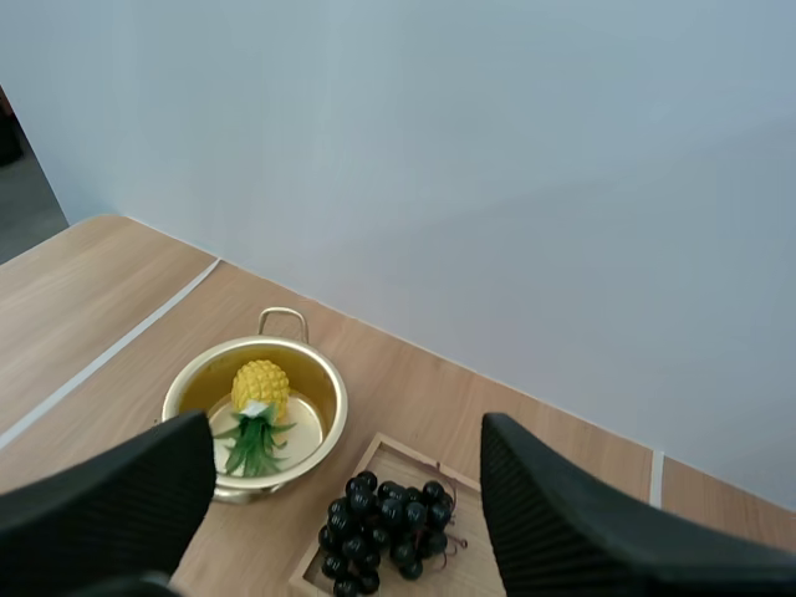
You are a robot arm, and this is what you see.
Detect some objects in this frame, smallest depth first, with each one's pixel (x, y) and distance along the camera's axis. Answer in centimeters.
wooden tray: [473, 571]; 42.9 cm
yellow toy pineapple: [260, 391]; 47.4 cm
gold metal pot: [317, 406]; 52.2 cm

